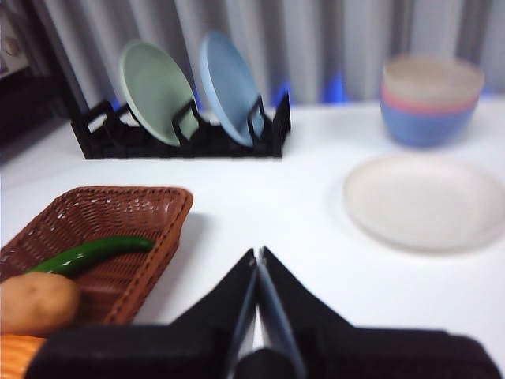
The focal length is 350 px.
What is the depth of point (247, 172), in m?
0.615
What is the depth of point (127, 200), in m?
0.481
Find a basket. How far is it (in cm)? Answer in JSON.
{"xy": [149, 208], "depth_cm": 47.8}
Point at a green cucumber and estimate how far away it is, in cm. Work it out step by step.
Location: (88, 253)
Edge pixels: (85, 242), (93, 265)
Size in pixels = √((93 − 85)² + (265 − 242)²) = 24 px
Actual size ≈ 2.9 cm
Depth = focal length × actual size / size in pixels = 350 × 2.9 / 24 = 42.3 cm
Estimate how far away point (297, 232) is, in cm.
47.2
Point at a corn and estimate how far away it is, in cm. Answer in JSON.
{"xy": [17, 354], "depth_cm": 28.9}
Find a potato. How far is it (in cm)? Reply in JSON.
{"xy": [35, 302], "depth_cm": 32.7}
